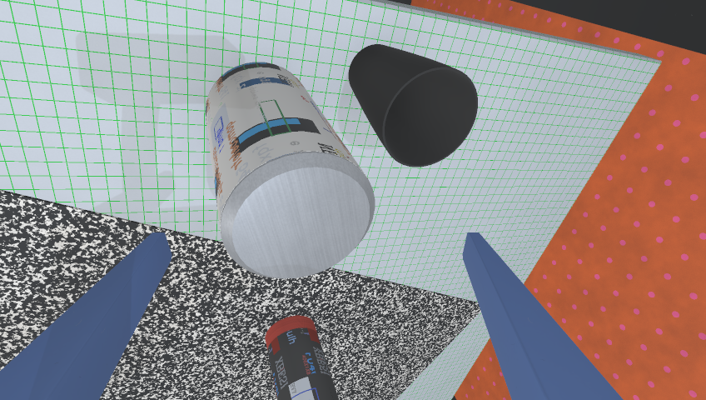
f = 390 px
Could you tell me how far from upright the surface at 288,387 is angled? ~0 deg
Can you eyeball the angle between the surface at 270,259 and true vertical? ~90 deg
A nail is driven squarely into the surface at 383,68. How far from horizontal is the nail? ~7 deg
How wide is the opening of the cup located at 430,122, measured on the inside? ~2.1 inches
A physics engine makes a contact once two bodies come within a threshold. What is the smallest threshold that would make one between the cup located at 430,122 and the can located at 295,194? ~0.8 inches
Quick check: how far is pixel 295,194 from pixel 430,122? ~4.9 inches
